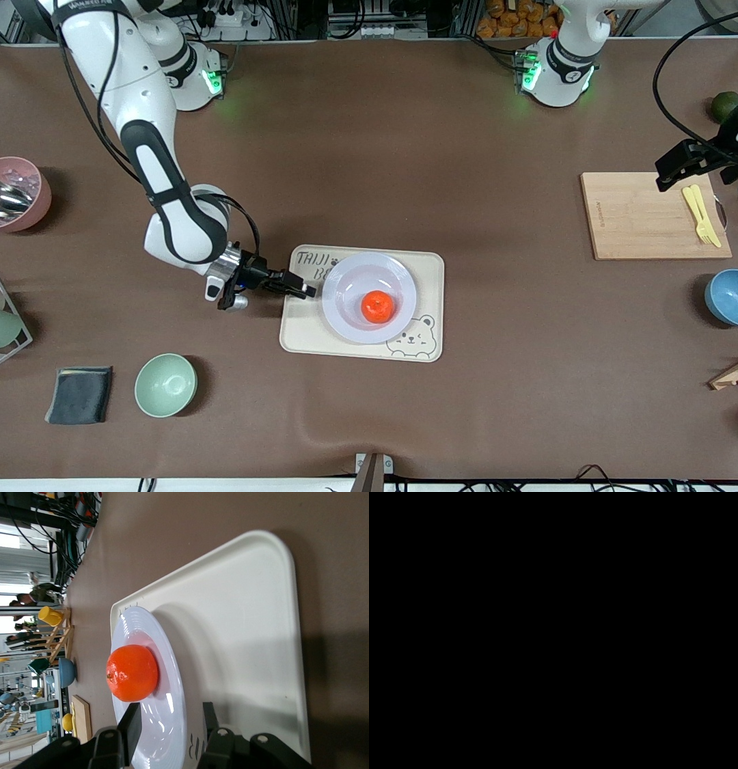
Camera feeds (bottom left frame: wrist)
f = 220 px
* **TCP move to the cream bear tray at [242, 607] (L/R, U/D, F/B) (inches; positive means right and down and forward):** [2.2, -3.0, 0.9]
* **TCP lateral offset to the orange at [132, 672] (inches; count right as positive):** -2.0
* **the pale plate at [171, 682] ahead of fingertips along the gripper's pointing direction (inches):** 2.4
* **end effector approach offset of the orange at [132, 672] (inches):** 4.1
